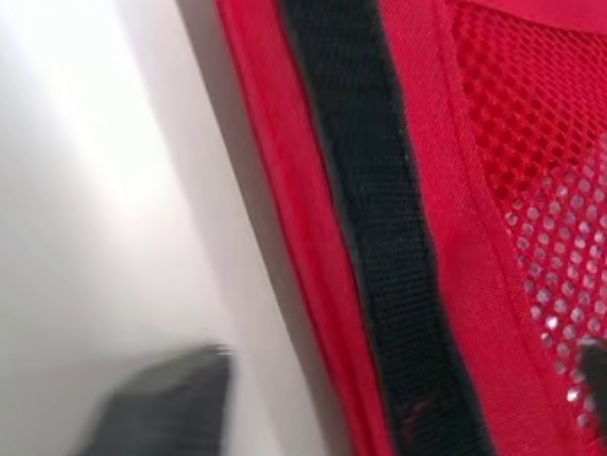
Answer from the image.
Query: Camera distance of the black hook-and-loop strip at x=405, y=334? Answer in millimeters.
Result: 110
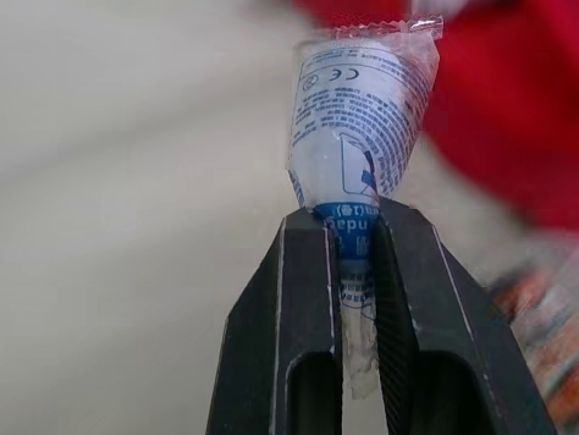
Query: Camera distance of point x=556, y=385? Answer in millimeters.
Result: 121
